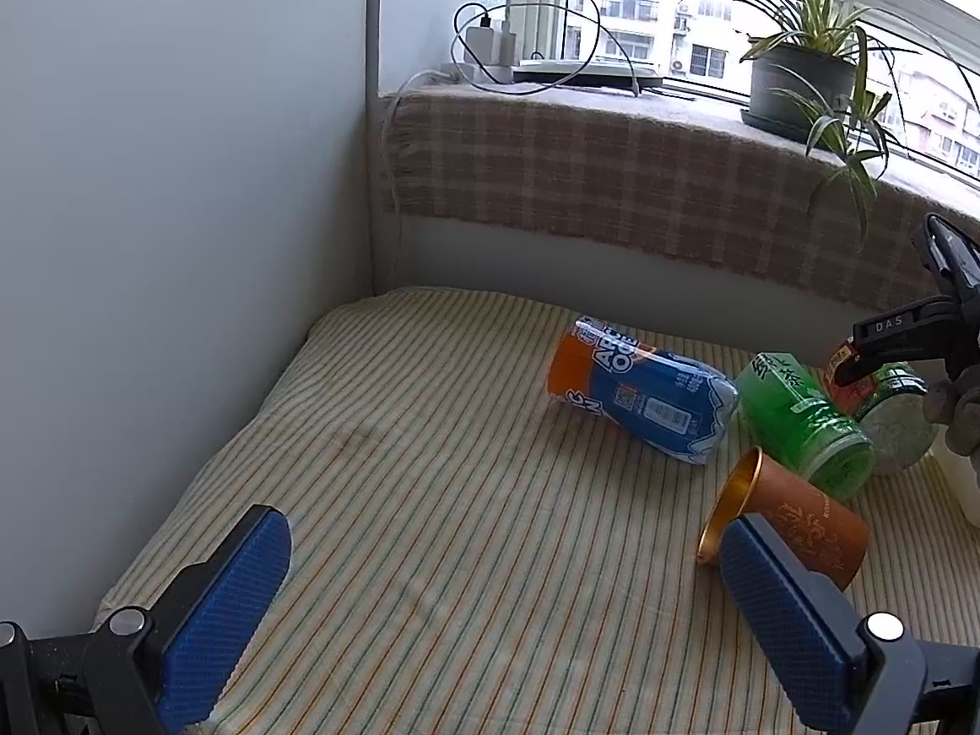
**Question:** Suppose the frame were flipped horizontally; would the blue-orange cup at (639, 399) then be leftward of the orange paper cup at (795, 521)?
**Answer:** No.

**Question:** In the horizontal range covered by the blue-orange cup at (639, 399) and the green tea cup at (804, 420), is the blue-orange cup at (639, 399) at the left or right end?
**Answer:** Left.

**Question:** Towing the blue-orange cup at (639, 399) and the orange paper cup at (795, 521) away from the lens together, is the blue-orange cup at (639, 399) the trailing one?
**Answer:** No.

